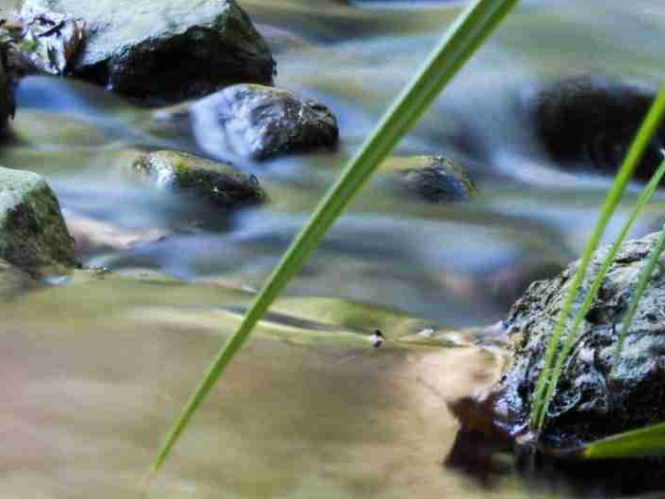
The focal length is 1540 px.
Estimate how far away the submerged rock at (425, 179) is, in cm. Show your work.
Edges: (379, 178), (470, 178)
Actual size ~ 24.9 cm
Size in pixels = 470 - 379 = 91 px
Distance from the camera = focal length * actual size / size in pixels = 1540 * 24.9 / 91 = 421.4 cm
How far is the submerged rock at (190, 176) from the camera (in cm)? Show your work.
Edges: (134, 158), (266, 199)
Actual size ~ 35.5 cm
Size in pixels = sqrt((266 - 134)**2 + (199 - 158)**2) = 138 px
Distance from the camera = focal length * actual size / size in pixels = 1540 * 35.5 / 138 = 396.2 cm
